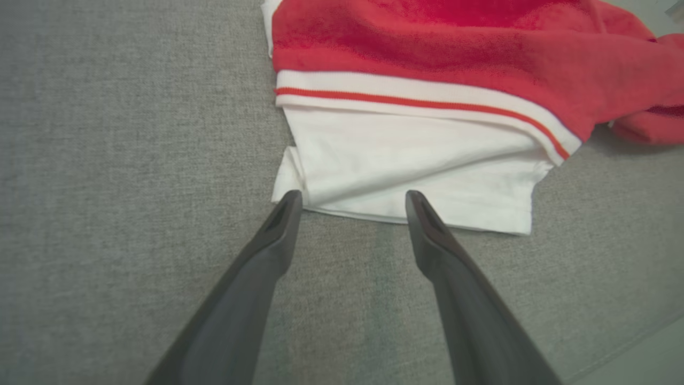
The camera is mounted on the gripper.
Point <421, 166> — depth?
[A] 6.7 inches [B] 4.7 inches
[B]

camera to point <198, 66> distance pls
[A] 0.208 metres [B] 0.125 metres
[B]

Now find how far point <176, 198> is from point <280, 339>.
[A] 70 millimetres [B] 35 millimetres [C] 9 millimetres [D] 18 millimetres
[A]

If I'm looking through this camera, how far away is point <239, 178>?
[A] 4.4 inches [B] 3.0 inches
[A]

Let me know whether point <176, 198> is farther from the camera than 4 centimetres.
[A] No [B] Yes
[B]

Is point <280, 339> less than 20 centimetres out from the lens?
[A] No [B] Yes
[B]

